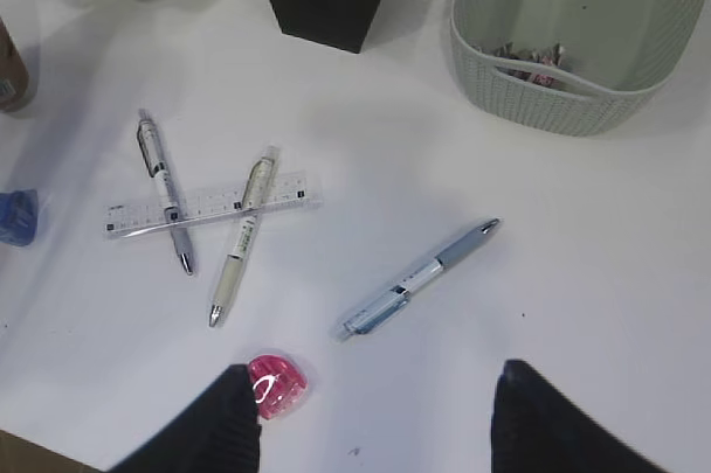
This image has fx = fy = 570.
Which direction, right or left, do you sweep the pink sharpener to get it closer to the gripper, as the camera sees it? Right.
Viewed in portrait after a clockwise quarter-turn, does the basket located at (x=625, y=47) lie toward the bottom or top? Bottom.
